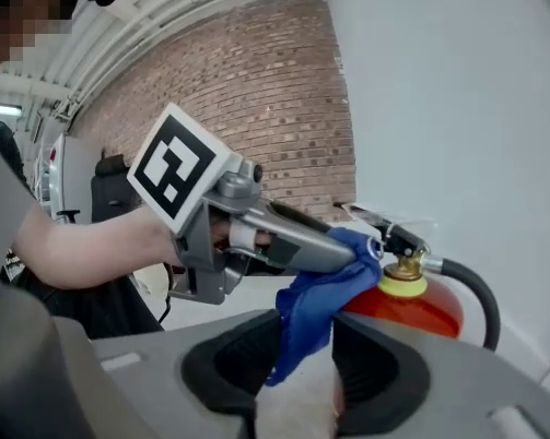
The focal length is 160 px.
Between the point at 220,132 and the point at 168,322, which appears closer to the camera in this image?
the point at 168,322

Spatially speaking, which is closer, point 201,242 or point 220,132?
point 201,242

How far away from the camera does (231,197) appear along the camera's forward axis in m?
0.123

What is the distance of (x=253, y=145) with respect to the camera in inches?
42.18

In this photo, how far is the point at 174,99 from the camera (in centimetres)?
119.5

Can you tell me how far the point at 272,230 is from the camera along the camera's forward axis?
0.120 metres

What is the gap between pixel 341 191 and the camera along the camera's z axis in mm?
970

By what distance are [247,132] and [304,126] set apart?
0.380 meters

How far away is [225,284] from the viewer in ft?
0.505

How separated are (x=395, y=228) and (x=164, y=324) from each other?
3.376 feet

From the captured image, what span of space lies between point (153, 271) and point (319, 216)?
1.188 m

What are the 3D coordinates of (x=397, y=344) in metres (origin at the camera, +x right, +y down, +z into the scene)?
(0.047, 0.050, 0.044)

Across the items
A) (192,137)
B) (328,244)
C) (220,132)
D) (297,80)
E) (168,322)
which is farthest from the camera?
(220,132)

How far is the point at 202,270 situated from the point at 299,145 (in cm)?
101.5

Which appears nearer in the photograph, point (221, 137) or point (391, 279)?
point (391, 279)

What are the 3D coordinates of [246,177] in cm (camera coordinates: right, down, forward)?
(-2.6, -3.7, 14.6)

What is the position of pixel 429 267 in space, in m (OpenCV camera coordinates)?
(0.122, 0.037, 0.094)

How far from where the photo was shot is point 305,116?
0.960 metres

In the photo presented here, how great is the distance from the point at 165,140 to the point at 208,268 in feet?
0.317

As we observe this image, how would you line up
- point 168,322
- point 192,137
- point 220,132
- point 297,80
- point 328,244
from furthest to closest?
point 220,132 → point 297,80 → point 168,322 → point 328,244 → point 192,137

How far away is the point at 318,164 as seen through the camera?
3.223 feet

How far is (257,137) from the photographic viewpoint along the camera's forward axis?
3.466ft

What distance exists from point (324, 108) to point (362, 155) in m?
0.399
